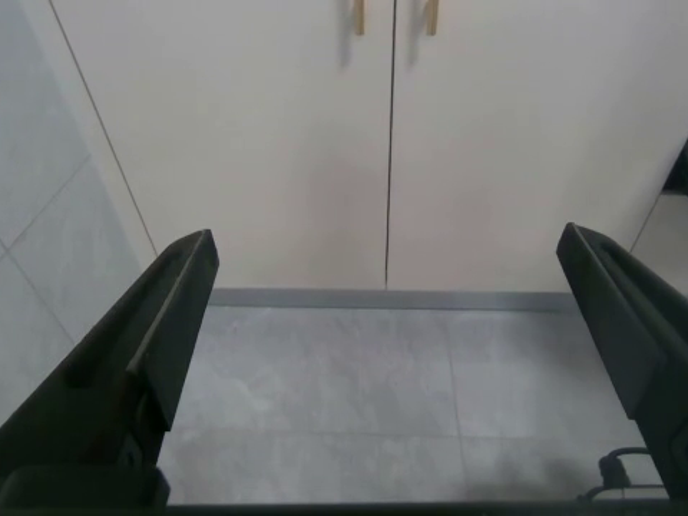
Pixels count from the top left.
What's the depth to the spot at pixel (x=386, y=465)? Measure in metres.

0.73

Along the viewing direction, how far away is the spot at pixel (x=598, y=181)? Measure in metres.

0.64

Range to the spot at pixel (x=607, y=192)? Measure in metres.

0.66

